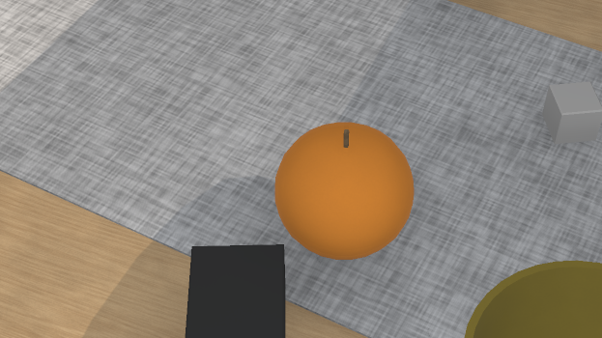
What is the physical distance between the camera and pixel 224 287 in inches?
18.04

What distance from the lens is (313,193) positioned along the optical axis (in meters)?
0.46

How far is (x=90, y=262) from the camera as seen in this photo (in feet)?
1.67

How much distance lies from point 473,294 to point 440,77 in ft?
0.53

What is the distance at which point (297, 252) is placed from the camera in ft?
1.67

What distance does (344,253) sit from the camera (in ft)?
1.57

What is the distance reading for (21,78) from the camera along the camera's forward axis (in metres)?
0.60

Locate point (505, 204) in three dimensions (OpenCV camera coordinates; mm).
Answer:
(111, 19, 530)

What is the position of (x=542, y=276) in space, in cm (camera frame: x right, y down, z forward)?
(9.0, 4.0, 36.2)

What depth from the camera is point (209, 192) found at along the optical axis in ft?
1.76

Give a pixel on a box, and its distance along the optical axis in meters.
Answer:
(236, 332), 0.441 meters

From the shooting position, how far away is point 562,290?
0.37 metres
